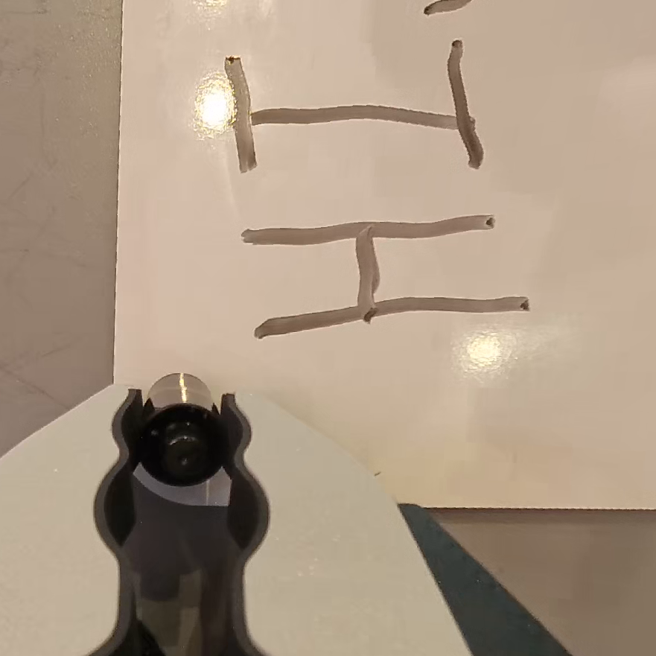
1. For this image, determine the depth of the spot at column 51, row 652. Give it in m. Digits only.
0.058
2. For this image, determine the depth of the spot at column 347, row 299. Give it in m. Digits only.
0.166
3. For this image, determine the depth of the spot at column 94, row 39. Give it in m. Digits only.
0.173
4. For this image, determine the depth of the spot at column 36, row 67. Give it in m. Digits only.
0.165
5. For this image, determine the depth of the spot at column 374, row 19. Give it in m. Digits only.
0.200
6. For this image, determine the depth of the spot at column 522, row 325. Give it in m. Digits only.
0.177
